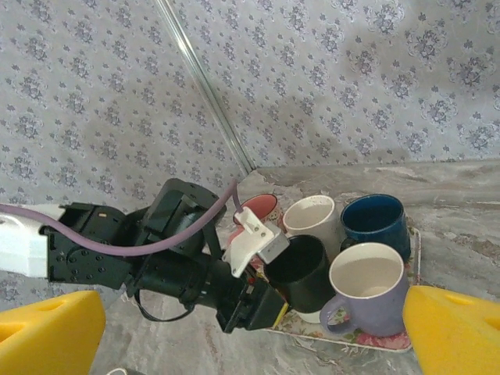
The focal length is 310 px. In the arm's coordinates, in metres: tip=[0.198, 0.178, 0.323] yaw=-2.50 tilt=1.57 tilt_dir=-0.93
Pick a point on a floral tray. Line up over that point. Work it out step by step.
Floral tray: pixel (354, 337)
Going straight down, the gripper lands: below the image
Error right in the image: about 0.002 m
Error up in the image: about 0.200 m
Image right, in the arm's axes = (cos(yaw), sin(yaw)) = (cos(-2.50), sin(-2.50)) = (-0.801, -0.598)
Image up, in the arm's axes = (-sin(yaw), cos(yaw)) = (0.598, -0.801)
Move = error right * image right + error up * image up = 0.002 * (-0.801, -0.598) + 0.200 * (0.598, -0.801) = (0.118, -0.161) m
New position = tip + move = (0.198, 0.178) + (0.118, -0.161) = (0.316, 0.017) m
Distance to move = sqrt(0.118^2 + (-0.161)^2) = 0.200 m
Lined up to begin with (within 0.02 m)? 0.200 >= 0.02, so no
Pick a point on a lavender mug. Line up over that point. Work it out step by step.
Lavender mug: pixel (366, 289)
Going straight down, the gripper lands: below the image
Error right in the image: about 0.042 m
Error up in the image: about 0.253 m
Image right, in the arm's axes = (cos(yaw), sin(yaw)) = (cos(-2.50), sin(-2.50)) = (-0.801, -0.598)
Image up, in the arm's axes = (-sin(yaw), cos(yaw)) = (0.598, -0.801)
Move = error right * image right + error up * image up = 0.042 * (-0.801, -0.598) + 0.253 * (0.598, -0.801) = (0.118, -0.228) m
New position = tip + move = (0.198, 0.178) + (0.118, -0.228) = (0.316, -0.050) m
Distance to move = sqrt(0.118^2 + (-0.228)^2) = 0.257 m
Lined up to begin with (within 0.02 m)? 0.257 >= 0.02, so no
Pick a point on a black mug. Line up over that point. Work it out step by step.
Black mug: pixel (301, 269)
Going straight down, the gripper lands: below the image
Error right in the image: about -0.033 m
Error up in the image: about 0.284 m
Image right, in the arm's axes = (cos(yaw), sin(yaw)) = (cos(-2.50), sin(-2.50)) = (-0.801, -0.598)
Image up, in the arm's axes = (-sin(yaw), cos(yaw)) = (0.598, -0.801)
Move = error right * image right + error up * image up = -0.033 * (-0.801, -0.598) + 0.284 * (0.598, -0.801) = (0.196, -0.208) m
New position = tip + move = (0.198, 0.178) + (0.196, -0.208) = (0.394, -0.030) m
Distance to move = sqrt(0.196^2 + (-0.208)^2) = 0.286 m
Lined up to begin with (within 0.02 m)? 0.286 >= 0.02, so no
